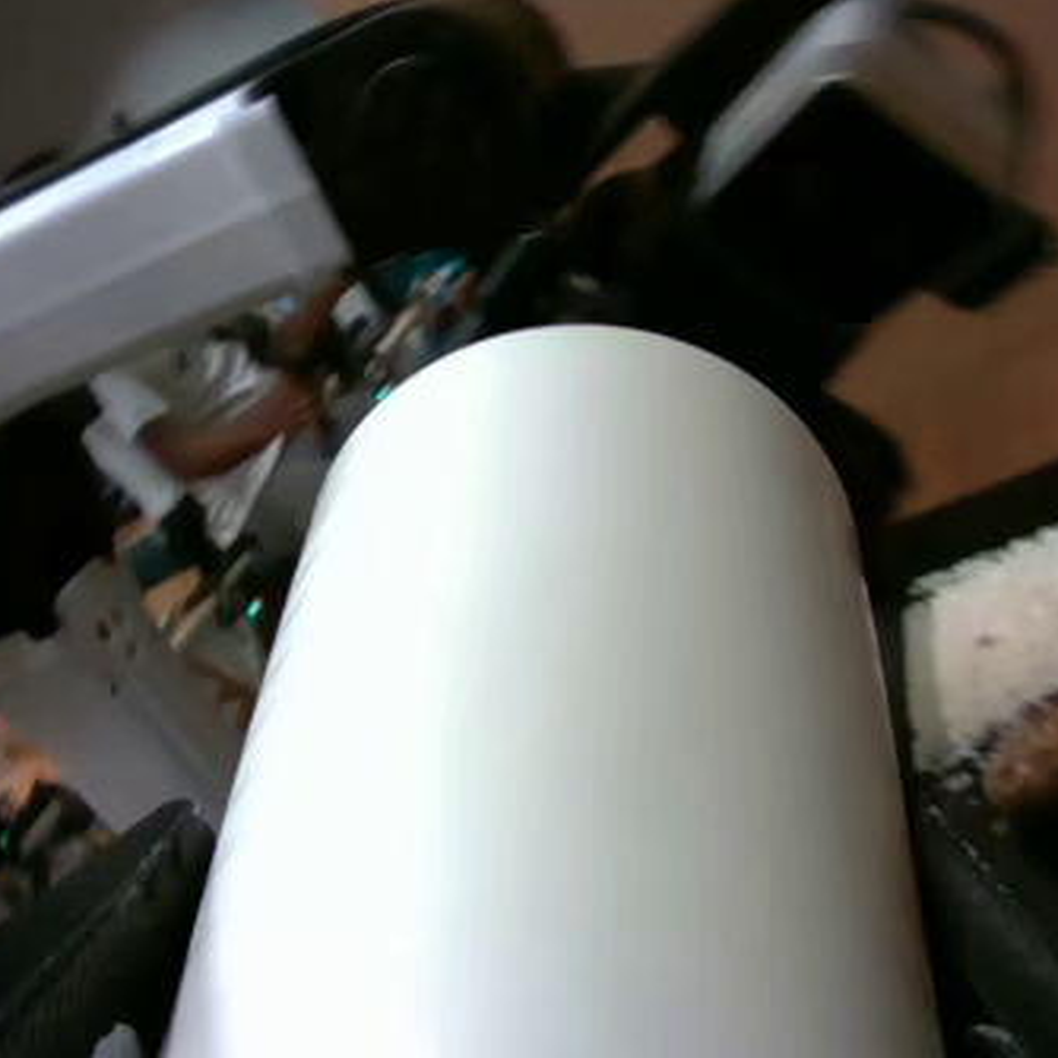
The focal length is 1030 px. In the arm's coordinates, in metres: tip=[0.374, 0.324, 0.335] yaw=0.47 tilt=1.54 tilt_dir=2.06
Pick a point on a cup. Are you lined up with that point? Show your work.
Cup: pixel (584, 647)
Going straight down, the gripper lands at: (555, 860)
Offset right in the picture: about 0.015 m
Offset up in the picture: about -0.002 m
Picture right, in the arm's axes = (cos(yaw), sin(yaw)) = (cos(0.47), sin(0.47)) = (0.892, 0.453)
Picture up, in the arm's axes = (-sin(yaw), cos(yaw)) = (-0.453, 0.892)
Move = offset right * picture right + offset up * picture up = 0.015 * (0.892, 0.453) + (-0.002) * (-0.453, 0.892) = (0.014, 0.005) m
Goal = tip + move = (0.374, 0.324) + (0.014, 0.005) = (0.388, 0.329) m
Length of the move = sqrt(0.014^2 + 0.005^2) = 0.015 m
Lined up (within 0.02 m)? 0.015 < 0.02, so yes
